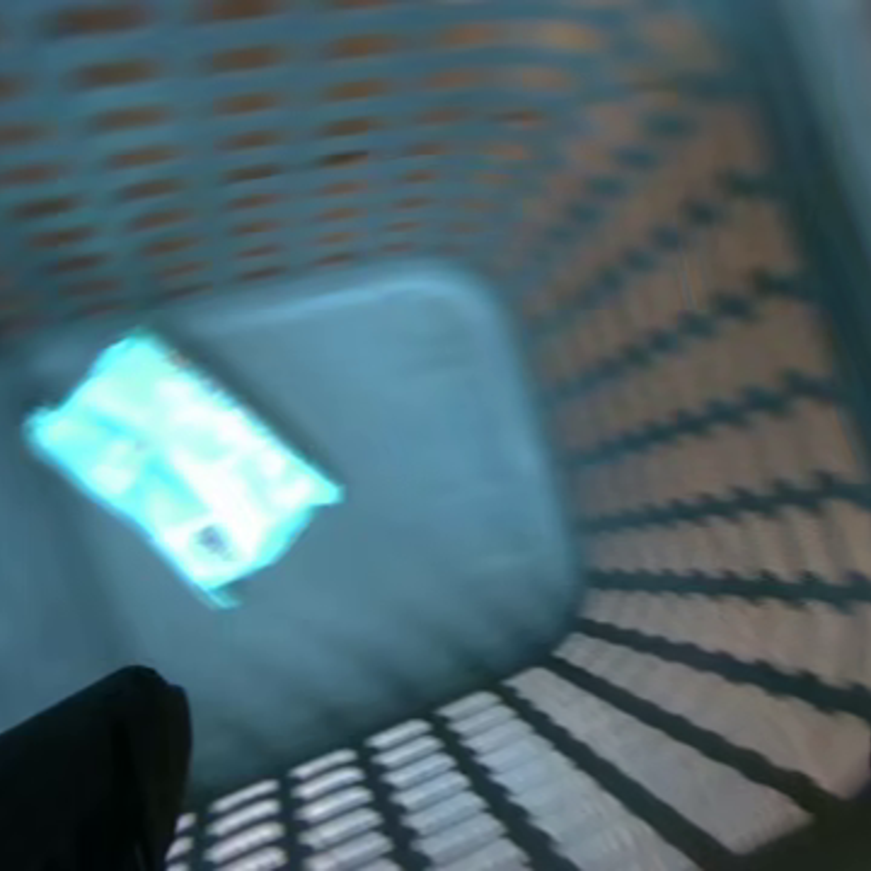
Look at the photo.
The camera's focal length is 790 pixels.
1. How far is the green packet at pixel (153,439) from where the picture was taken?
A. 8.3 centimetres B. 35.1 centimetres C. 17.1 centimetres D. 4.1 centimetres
B
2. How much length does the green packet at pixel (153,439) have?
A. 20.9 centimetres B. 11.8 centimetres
B
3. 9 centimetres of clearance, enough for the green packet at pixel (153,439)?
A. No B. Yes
B
